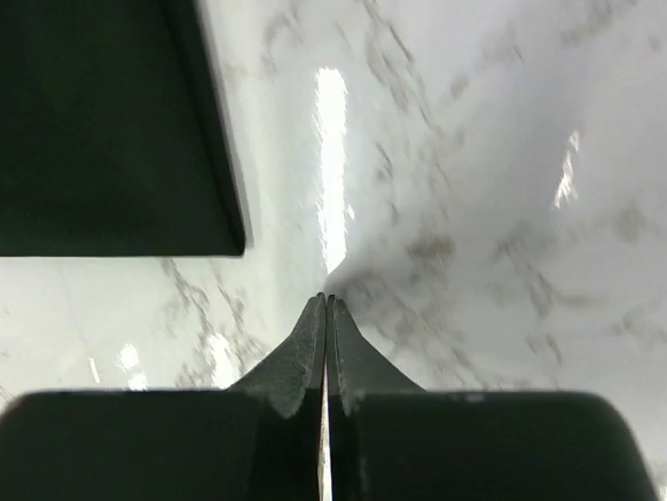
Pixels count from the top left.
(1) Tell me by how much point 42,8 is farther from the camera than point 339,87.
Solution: About 2.6 cm further away.
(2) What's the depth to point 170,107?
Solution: Around 14.7 cm.
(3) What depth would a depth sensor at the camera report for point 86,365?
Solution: Depth: 21.9 cm.
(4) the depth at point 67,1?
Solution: Point 67,1 sits about 14.3 cm away.
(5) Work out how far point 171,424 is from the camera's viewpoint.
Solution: It's about 3.3 cm away.
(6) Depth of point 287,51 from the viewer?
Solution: Approximately 12.4 cm.
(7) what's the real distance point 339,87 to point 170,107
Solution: Around 6.1 cm.
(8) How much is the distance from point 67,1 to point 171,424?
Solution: Roughly 16.3 cm in a straight line.
